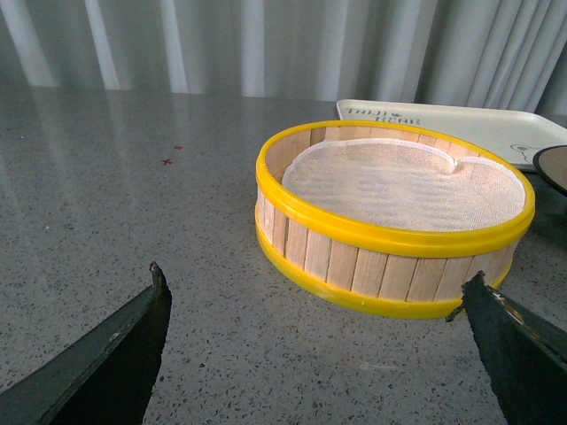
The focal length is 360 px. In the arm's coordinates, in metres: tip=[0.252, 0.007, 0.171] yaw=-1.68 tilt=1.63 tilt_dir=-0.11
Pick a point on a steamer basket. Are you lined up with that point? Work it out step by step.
Steamer basket: pixel (367, 267)
Spot straight below the gripper: below the picture
Error right in the picture ≈ 0.045 m
Error up in the picture ≈ 0.101 m
Picture right, in the arm's axes = (cos(yaw), sin(yaw)) = (cos(-1.68), sin(-1.68)) = (-0.109, -0.994)
Picture up, in the arm's axes = (-sin(yaw), cos(yaw)) = (0.994, -0.109)
Move = error right × picture right + error up × picture up = 0.045 × (-0.109, -0.994) + 0.101 × (0.994, -0.109) = (0.095, -0.056) m
Goal = tip + move = (0.252, 0.007) + (0.095, -0.056) = (0.347, -0.049) m
Distance to move = √(0.095² + (-0.056)²) = 0.110 m
Lined up (within 0.02 m)? 0.110 ≥ 0.02, so no
